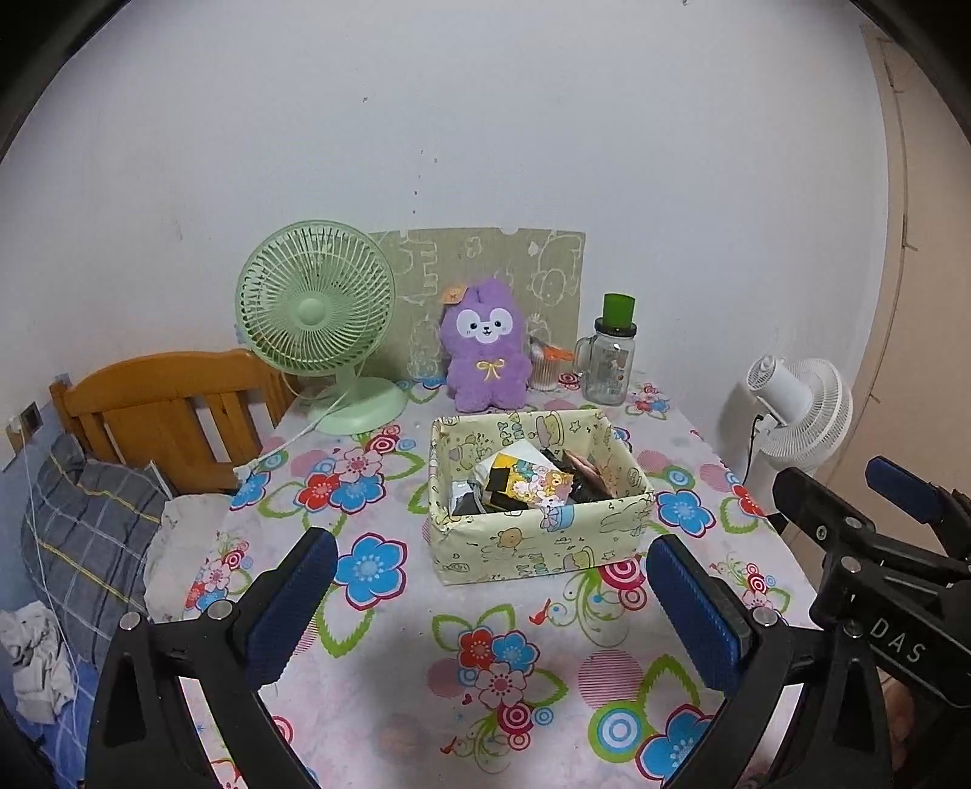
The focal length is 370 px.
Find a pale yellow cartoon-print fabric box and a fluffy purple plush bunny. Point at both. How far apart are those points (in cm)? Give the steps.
Pale yellow cartoon-print fabric box: pixel (500, 546), depth ≈ 29.4 cm
Fluffy purple plush bunny: pixel (490, 368), depth ≈ 58.1 cm
Offset across the image ≈ 18.7 cm
Depth offset = 58.1 - 29.4 = 28.7 cm
Total distance = √(offset across the image² + depth offset²) = √(18.7² + 28.7²) = 34.3 cm
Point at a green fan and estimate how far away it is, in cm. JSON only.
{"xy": [315, 291], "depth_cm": 39.3}
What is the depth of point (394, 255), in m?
0.59
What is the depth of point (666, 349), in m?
0.74
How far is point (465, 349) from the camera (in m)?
0.58
